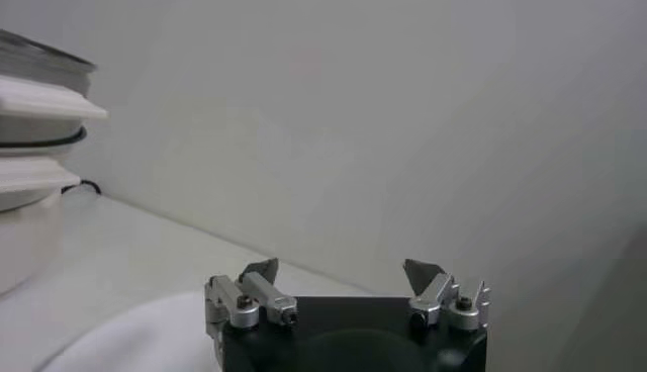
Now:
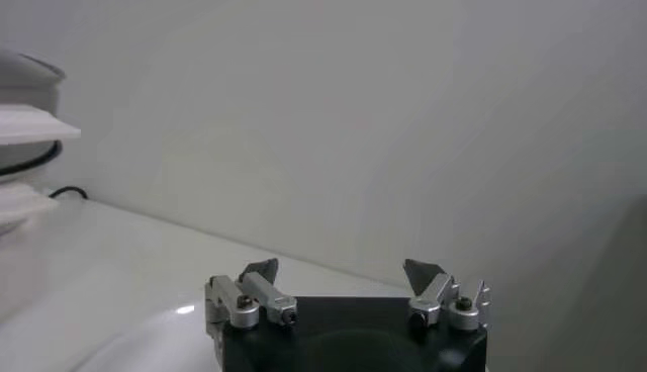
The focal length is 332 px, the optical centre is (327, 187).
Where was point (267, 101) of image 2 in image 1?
[279, 108]
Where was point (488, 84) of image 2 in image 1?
[492, 101]
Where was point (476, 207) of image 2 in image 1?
[479, 221]
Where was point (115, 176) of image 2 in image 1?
[129, 174]
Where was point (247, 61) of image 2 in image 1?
[262, 70]
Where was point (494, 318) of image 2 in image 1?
[496, 337]
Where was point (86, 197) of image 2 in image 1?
[100, 192]
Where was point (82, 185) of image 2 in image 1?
[97, 181]
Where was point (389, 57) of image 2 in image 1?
[398, 71]
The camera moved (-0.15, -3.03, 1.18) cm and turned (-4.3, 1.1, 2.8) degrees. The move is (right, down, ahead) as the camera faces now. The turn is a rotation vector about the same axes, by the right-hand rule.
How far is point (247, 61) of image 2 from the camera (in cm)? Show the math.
Same point in image 1: (262, 70)
Lens distortion: small
Corrected for the turn = (262, 70) rotated by (4.3, -1.1, -2.8) degrees = (247, 44)
Parallax in y = 44 − 61 = -17 px
Pixels from centre = 44 − 187 = -143 px
Depth = (focal length × move down − pixels from centre × move ahead) ÷ parallax = (332 × (-3.03) − (-143) × 1.18) ÷ (-17) = (-1005.96 − (-168.74)) ÷ (-17) = -837.22 ÷ (-17) = 49.2 cm
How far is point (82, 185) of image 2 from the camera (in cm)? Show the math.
Same point in image 1: (97, 181)
Lens distortion: small
Corrected for the turn = (97, 181) rotated by (4.3, -1.1, -2.8) degrees = (86, 167)
Parallax in y = 167 − 185 = -18 px
Pixels from centre = 167 − 187 = -20 px
Depth = (focal length × move down − pixels from centre × move ahead) ÷ parallax = (332 × (-3.03) − (-20) × 1.18) ÷ (-18) = (-1005.96 − (-23.6)) ÷ (-18) = -982.36 ÷ (-18) = 54.6 cm
